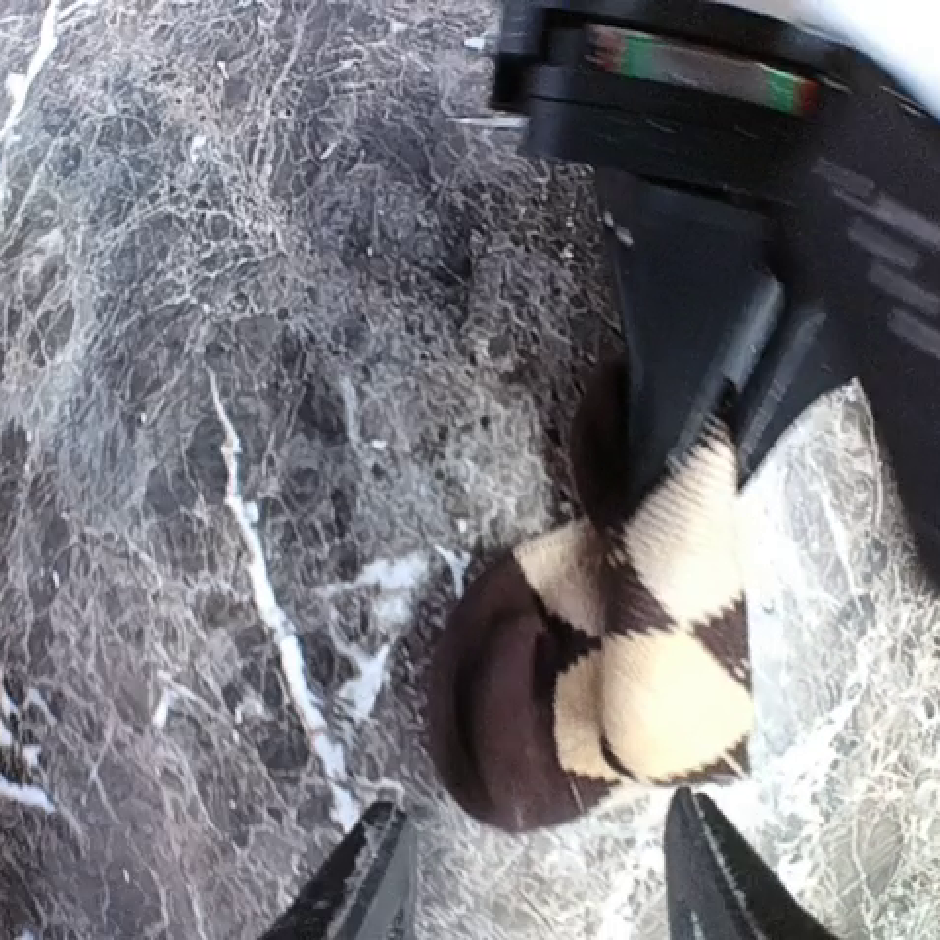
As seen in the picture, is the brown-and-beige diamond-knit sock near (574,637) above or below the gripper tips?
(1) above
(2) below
(1) above
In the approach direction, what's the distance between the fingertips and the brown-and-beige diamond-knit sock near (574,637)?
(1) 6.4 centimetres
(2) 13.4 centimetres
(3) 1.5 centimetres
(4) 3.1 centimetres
(1) 6.4 centimetres
